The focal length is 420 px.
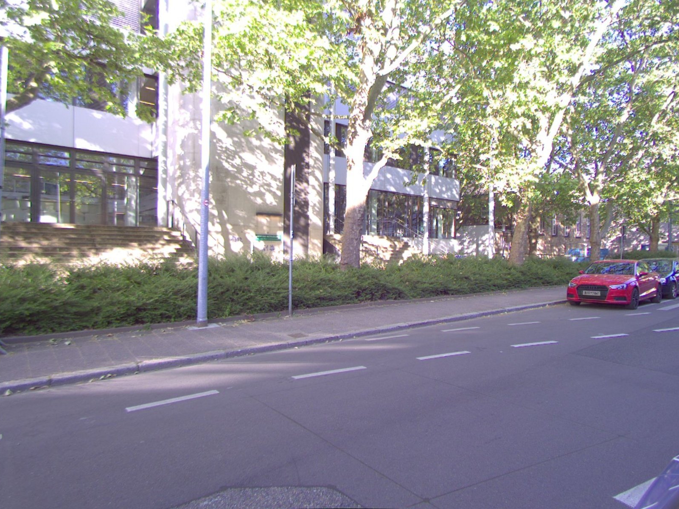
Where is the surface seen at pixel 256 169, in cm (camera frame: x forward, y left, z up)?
(1775, 347, 342)

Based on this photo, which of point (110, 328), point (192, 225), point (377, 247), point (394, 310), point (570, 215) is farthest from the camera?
point (570, 215)

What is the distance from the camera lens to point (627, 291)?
11.7 meters

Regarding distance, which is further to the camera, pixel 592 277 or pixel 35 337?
pixel 592 277

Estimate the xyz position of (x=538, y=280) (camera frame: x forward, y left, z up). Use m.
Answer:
(16.88, -8.04, -1.01)

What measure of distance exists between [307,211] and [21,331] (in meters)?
13.6

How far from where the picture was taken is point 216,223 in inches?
660

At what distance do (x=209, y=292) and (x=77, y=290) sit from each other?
2379 millimetres

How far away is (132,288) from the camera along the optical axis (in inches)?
317

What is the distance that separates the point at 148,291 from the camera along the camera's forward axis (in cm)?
818

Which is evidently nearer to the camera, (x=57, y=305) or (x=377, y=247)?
(x=57, y=305)

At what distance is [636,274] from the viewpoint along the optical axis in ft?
40.1

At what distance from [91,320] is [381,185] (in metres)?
23.5

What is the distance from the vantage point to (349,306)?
34.4 feet

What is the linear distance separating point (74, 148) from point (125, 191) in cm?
280

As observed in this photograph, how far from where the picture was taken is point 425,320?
9.33 m

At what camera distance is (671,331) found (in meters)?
8.10

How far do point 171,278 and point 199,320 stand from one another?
1.29 metres

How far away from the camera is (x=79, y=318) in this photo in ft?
23.6

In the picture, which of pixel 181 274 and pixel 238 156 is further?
pixel 238 156

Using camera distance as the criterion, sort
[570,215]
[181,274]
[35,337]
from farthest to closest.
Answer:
[570,215] > [181,274] > [35,337]

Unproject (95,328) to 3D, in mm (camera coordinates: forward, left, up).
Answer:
(7165, 4089, -1185)

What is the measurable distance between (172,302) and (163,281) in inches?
26.9
